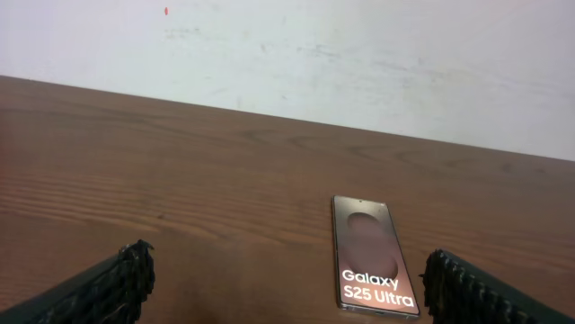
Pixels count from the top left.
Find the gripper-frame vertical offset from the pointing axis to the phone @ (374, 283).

Down by 16.7 centimeters

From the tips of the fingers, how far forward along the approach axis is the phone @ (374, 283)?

14.0 centimeters

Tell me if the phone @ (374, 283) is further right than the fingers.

Yes

